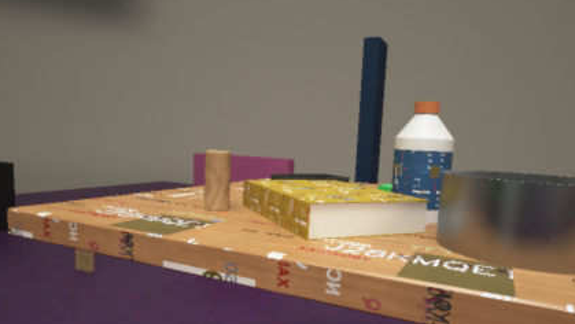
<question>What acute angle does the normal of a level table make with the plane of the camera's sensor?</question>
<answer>3°</answer>
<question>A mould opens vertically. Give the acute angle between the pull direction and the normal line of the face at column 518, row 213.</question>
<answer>89°</answer>
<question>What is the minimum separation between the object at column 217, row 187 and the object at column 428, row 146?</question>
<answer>0.200 meters</answer>
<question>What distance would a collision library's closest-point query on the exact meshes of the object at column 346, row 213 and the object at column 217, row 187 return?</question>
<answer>0.026 meters</answer>
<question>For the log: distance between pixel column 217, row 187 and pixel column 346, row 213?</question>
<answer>0.178 meters</answer>
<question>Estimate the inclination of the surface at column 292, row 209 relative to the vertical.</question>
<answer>0°</answer>
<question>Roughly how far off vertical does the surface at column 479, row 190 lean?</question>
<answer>0°</answer>
